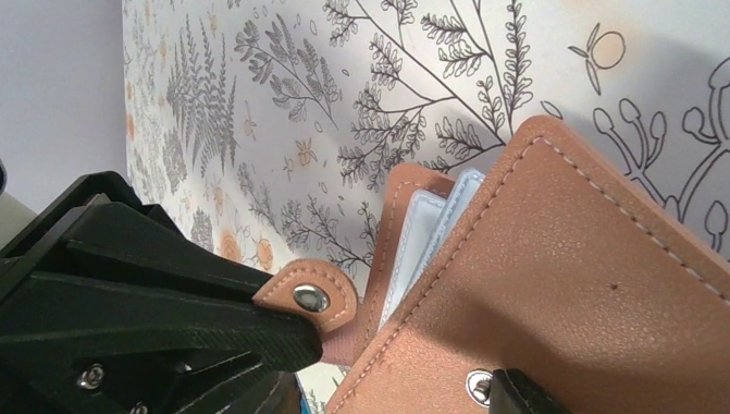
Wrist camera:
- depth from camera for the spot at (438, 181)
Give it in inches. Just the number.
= 4.5
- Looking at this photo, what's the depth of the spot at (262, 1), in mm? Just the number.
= 217
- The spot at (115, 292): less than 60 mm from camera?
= No
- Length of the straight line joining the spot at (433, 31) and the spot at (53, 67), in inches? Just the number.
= 21.3
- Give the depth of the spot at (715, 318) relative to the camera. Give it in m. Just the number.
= 0.067
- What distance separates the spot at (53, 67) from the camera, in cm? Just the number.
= 52.6
